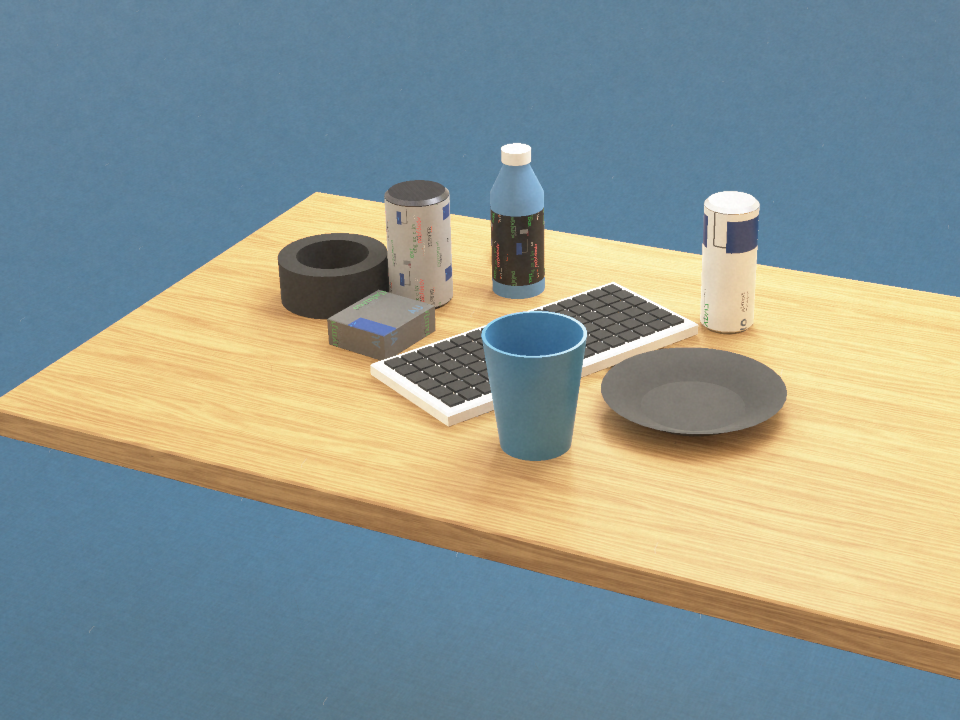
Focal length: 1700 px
The physical width of the can at <419, 241> comes out to 0.06 metres.
Relative to the camera, the cup at <534, 382> sits at a depth of 1.43 metres.
The estimate for the length of the bottle at <517, 227> is 0.16 metres.
The width of the bottle at <517, 227> is 0.05 metres.
Measured end to end, the cup at <534, 382> is approximately 0.13 metres.
Tip to tip, the can at <419, 241> measures about 0.12 metres.
Edge to edge, the cup at <534, 382> spans 0.08 metres.
